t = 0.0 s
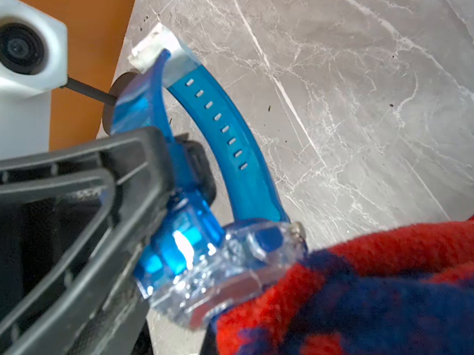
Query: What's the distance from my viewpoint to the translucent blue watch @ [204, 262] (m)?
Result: 0.082
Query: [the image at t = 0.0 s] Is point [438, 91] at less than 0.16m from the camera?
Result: Nope
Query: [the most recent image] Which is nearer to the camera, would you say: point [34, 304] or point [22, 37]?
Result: point [34, 304]
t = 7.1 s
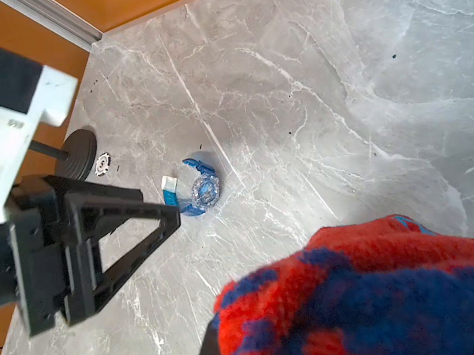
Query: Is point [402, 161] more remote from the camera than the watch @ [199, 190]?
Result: Nope
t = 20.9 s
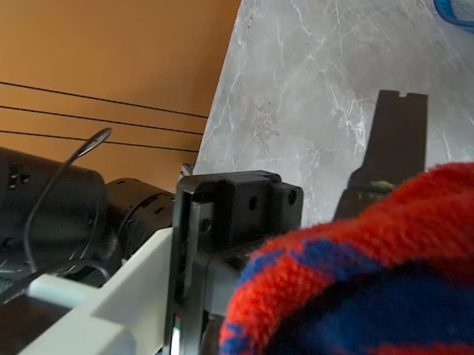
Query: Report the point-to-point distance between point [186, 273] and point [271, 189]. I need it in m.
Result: 0.057
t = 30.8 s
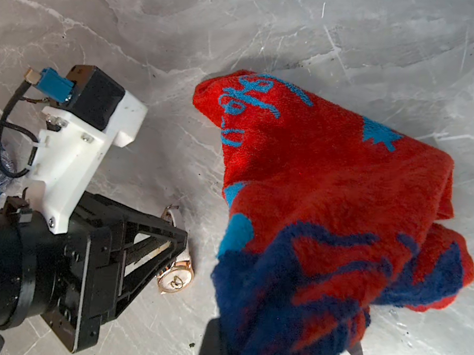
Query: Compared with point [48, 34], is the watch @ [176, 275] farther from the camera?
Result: Nope
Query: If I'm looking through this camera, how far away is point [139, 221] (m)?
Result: 0.252
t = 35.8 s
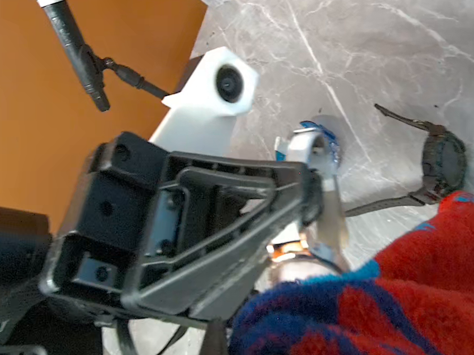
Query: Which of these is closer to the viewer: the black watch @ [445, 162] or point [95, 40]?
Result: black watch @ [445, 162]
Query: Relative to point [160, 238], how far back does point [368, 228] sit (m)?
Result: 0.207
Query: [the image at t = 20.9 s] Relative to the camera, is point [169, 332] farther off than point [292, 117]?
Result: Nope
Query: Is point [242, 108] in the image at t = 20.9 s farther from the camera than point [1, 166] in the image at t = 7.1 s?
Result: Yep
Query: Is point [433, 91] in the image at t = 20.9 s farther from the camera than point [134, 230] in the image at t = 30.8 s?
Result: Yep
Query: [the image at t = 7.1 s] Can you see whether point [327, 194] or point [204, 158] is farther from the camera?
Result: point [204, 158]
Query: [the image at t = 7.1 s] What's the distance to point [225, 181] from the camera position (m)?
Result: 0.470
